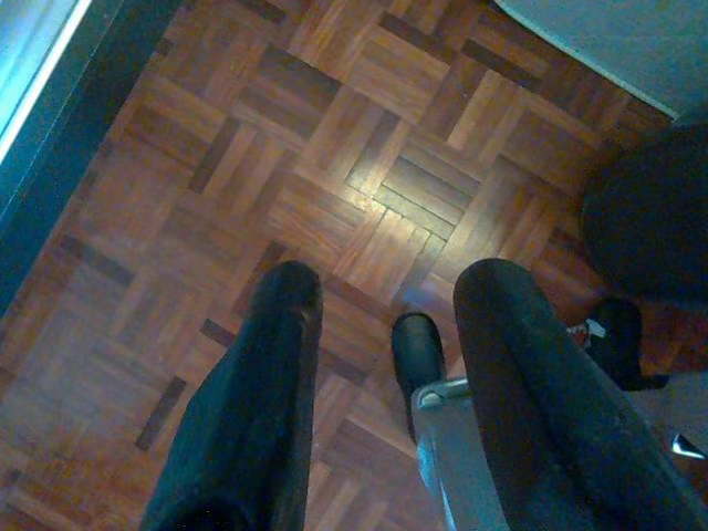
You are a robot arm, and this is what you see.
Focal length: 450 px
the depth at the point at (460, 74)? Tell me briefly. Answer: Maybe 626 mm.
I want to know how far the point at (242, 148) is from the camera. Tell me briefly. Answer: Estimated at 634 mm.
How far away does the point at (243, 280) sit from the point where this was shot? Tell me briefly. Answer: Roughly 635 mm from the viewpoint.
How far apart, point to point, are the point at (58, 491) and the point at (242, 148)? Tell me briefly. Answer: Best guess: 555 mm.
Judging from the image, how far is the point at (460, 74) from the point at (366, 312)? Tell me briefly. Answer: About 357 mm apart.
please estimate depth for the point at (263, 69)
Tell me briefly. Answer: It's 632 mm away.
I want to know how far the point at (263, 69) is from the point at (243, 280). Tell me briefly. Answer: Looks like 299 mm.
